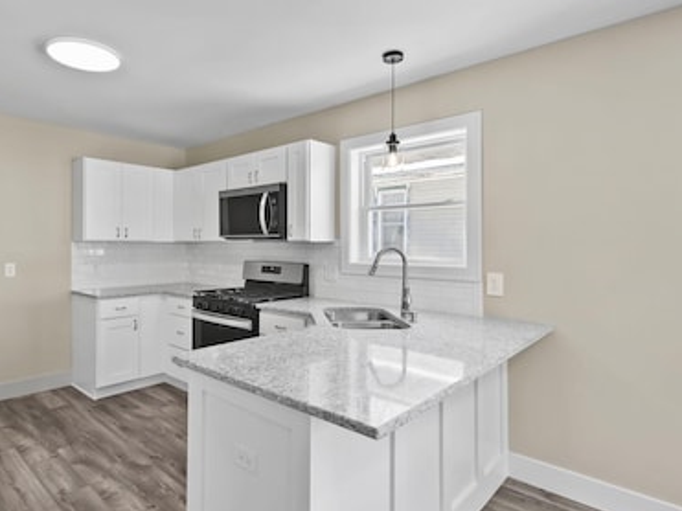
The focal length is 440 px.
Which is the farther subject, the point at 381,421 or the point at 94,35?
the point at 94,35

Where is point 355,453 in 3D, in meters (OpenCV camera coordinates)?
(0.03, 0.64, 1.46)

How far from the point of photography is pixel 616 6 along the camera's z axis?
2213mm

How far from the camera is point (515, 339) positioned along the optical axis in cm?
218

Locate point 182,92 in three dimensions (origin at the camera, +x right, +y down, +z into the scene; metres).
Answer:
(-1.19, -1.21, 3.10)

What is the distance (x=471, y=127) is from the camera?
9.26ft

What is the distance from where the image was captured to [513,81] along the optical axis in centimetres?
268

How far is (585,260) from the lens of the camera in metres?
2.48

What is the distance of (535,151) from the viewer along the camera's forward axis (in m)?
2.61

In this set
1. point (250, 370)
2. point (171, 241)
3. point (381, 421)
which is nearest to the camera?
point (381, 421)

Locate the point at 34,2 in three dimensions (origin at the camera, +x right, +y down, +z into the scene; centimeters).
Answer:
(-143, -118, 186)

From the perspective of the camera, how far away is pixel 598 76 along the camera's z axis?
2427mm

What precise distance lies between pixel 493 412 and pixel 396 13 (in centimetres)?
214

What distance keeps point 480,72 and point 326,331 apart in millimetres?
1866

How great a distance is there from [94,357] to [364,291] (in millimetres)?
2348

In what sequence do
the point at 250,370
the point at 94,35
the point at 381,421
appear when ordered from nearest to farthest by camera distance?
the point at 381,421 < the point at 250,370 < the point at 94,35

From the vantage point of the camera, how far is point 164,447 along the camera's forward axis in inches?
111

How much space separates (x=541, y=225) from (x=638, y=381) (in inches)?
35.0

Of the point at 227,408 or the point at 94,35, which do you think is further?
the point at 94,35

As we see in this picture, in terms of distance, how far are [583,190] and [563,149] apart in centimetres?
25

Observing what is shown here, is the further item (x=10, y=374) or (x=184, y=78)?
(x=10, y=374)

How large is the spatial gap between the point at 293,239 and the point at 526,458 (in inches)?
79.7

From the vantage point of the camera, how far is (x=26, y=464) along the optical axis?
8.20ft
